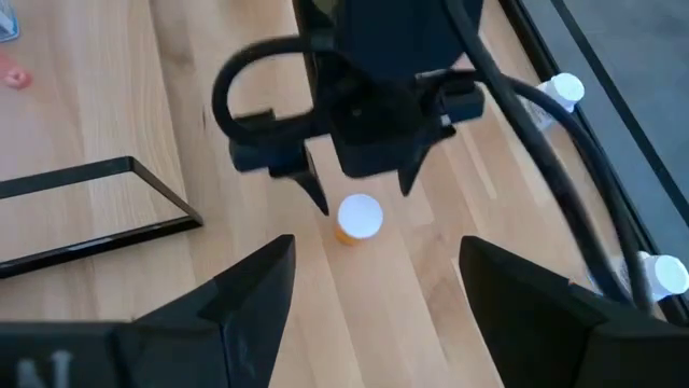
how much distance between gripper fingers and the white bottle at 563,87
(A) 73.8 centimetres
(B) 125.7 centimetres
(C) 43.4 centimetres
C
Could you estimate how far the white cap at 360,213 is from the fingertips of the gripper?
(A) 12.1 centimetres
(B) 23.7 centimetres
B
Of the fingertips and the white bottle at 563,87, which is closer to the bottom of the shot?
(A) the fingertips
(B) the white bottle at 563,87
A
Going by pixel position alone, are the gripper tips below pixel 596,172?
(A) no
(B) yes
B
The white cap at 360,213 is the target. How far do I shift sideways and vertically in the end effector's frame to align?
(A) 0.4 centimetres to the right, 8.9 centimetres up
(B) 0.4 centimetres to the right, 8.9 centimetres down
B
